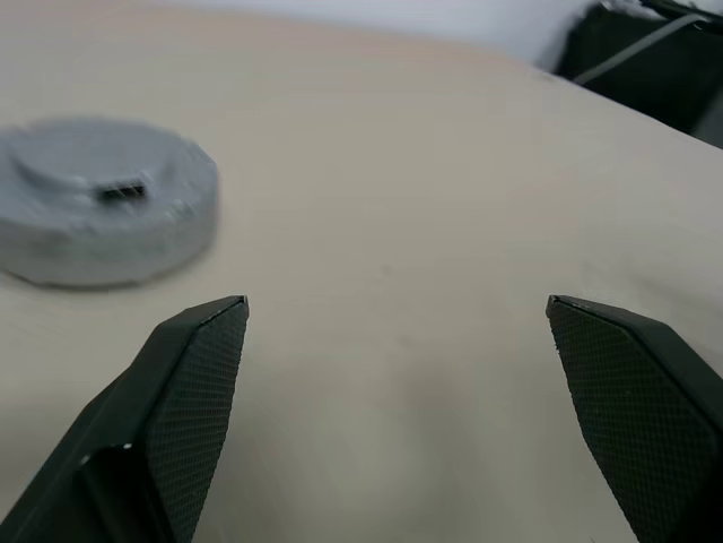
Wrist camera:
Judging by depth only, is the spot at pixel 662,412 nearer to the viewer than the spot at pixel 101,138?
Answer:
yes
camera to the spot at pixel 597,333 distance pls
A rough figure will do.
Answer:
3 inches
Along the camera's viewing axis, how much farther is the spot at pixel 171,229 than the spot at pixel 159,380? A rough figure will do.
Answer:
4 inches
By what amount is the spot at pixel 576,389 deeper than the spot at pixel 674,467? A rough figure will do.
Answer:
1 inch
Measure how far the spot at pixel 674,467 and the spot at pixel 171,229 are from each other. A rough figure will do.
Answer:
7 inches
